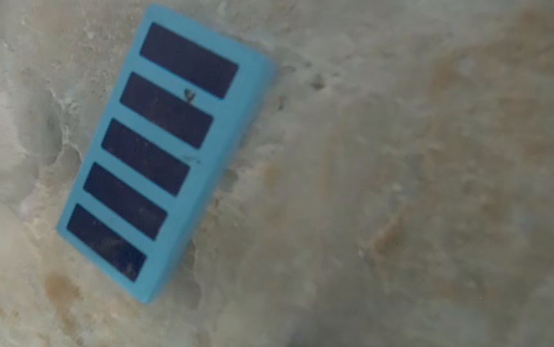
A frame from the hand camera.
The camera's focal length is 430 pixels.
* **nearer to lens (pixel (45,299) / pixel (216,62)):** pixel (216,62)
* **range pixel (45,299) to pixel (545,195):** 0.122 metres
* **pixel (304,125) distance to camera:** 0.105 metres
* **pixel (294,156) camera distance:** 0.106 metres
* **true distance pixel (216,62) to pixel (304,125):** 0.025 metres
